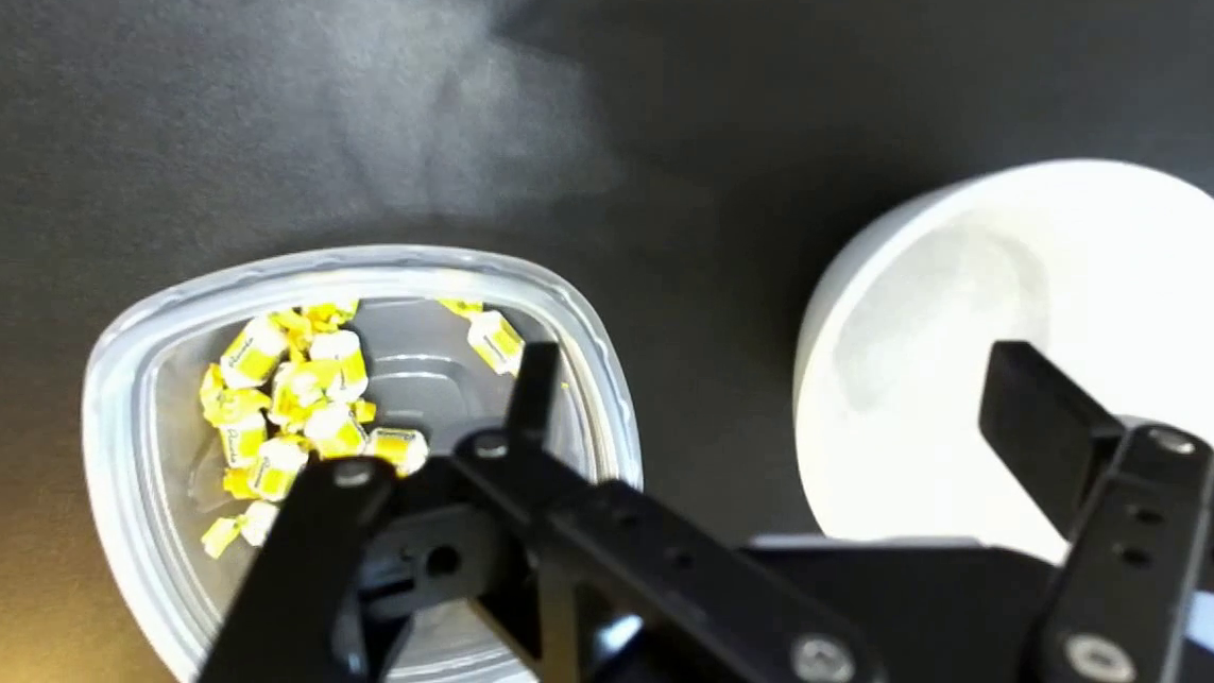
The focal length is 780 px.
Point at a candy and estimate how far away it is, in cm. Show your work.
Position in the image: (258, 346)
Opposite edges: (230, 387), (277, 325)
Apparent size = √((277 - 230)² + (387 - 325)²) = 78 px
Physical size ≈ 3.0 cm
Depth = focal length · physical size / apparent size = 780 · 3.0 / 78 = 30.0 cm
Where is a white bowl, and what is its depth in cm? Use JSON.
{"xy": [1079, 256], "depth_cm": 31.9}
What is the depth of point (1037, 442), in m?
0.14
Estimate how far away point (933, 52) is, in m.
0.31
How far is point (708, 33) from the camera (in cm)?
29.5
